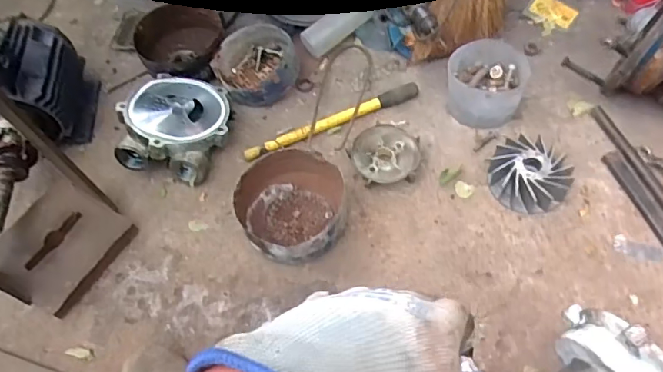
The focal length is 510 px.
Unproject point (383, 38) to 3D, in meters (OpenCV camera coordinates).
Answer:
(0.115, -0.325, 1.126)

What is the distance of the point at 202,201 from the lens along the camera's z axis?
3.166 feet

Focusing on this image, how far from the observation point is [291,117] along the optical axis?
1.056 metres

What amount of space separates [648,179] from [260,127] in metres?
0.725

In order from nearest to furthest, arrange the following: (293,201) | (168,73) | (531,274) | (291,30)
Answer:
1. (531,274)
2. (293,201)
3. (168,73)
4. (291,30)

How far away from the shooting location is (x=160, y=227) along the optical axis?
93.9 cm

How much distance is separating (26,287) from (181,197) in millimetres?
294

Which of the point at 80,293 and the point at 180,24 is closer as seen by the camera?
the point at 80,293

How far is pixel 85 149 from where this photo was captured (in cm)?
104.7

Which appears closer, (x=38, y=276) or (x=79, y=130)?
(x=38, y=276)

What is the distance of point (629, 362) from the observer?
0.576m

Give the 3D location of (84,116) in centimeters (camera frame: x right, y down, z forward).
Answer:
(-50.7, -14.3, 104.9)

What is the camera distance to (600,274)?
2.742ft

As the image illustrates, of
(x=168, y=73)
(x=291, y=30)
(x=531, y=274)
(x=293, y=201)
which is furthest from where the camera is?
(x=291, y=30)

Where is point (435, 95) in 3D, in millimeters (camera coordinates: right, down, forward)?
(216, -188, 1060)

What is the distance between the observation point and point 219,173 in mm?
1000

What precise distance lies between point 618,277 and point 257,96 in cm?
72.6

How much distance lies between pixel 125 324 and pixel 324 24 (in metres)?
0.697

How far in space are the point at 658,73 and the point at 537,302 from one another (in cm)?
44.7

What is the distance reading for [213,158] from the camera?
998mm

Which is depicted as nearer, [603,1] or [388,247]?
[388,247]

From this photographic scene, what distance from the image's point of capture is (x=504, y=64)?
1.003 meters

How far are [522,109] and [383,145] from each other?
0.980 feet
